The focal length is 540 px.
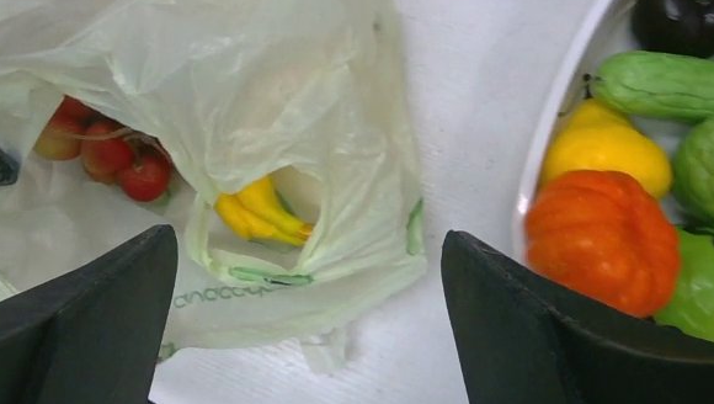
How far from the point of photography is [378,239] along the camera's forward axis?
360mm

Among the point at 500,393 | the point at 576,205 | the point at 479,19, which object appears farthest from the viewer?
the point at 479,19

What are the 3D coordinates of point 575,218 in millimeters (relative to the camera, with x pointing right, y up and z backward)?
(109, -8, -277)

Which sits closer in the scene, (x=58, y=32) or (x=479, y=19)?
(x=58, y=32)

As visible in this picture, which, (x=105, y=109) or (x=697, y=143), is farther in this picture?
(x=697, y=143)

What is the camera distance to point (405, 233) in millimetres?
373

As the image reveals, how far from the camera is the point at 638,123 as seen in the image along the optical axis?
1.221 ft

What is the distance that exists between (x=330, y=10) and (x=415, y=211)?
0.15 meters

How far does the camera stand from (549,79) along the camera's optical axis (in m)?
0.41

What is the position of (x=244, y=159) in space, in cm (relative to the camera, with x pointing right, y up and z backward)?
(-6.9, 2.6, -32.3)

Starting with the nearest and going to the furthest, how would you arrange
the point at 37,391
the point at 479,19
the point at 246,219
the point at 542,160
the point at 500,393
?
the point at 37,391 → the point at 500,393 → the point at 542,160 → the point at 246,219 → the point at 479,19

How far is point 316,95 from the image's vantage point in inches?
12.53

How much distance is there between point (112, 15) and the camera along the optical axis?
0.943 ft

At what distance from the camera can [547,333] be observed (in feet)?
0.28

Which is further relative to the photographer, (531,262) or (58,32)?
(58,32)

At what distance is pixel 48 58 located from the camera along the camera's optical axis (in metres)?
0.27

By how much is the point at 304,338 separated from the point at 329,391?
4.2 centimetres

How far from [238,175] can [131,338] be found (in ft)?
0.71

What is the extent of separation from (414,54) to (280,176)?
143mm

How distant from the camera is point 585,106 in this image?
37.2 centimetres

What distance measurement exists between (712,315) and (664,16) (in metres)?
0.19

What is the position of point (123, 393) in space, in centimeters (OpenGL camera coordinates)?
(-4.8, -3.9, -10.8)

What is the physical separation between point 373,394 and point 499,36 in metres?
0.28
